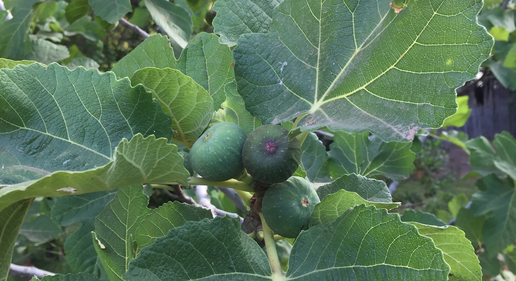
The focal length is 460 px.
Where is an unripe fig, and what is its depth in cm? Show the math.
Position in the image: (289, 206)
Opposite edges: (276, 233), (303, 178)
Size in the image = sqrt((303 - 276)^2 + (233 - 178)^2) = 61 px
Real size: about 4.6 cm
Depth = focal length * real size / size in the image = 460 * 4.6 / 61 = 34.7 cm
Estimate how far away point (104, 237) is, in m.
0.395
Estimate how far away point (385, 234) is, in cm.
30.5
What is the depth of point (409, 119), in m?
0.312
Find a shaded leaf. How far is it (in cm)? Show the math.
Position in the image: (342, 206)
Opposite edges: (312, 212), (399, 203)
Size in the image = sqrt((399 - 312)^2 + (212 - 203)^2) = 87 px
Real size: about 6.4 cm
Depth = focal length * real size / size in the image = 460 * 6.4 / 87 = 33.8 cm
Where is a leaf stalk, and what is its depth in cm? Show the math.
Position in the image: (271, 248)
Opposite edges: (261, 212), (278, 274)
Size in the image = sqrt((278 - 261)^2 + (274 - 212)^2) = 64 px
Real size: about 4.8 cm
Depth = focal length * real size / size in the image = 460 * 4.8 / 64 = 34.5 cm
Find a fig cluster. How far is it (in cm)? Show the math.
Position in the image: (261, 166)
Opposite edges: (206, 131), (312, 210)
Size in the image = sqrt((312 - 206)^2 + (210 - 131)^2) = 132 px
Real size: about 9.6 cm
Depth = focal length * real size / size in the image = 460 * 9.6 / 132 = 33.5 cm
